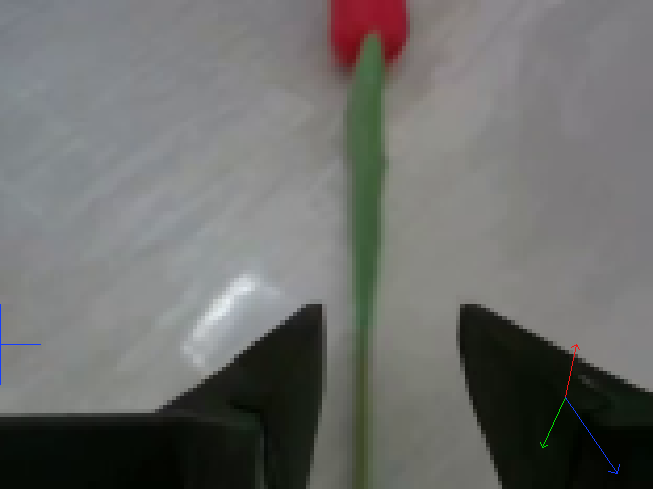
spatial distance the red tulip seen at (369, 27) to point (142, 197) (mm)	109
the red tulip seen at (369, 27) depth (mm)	171
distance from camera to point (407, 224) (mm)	174
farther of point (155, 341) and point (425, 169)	point (425, 169)
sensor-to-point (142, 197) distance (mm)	171
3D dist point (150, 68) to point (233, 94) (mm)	36
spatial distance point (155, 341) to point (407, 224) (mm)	102
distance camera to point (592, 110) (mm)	196
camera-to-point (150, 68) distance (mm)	188
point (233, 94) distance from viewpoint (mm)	187
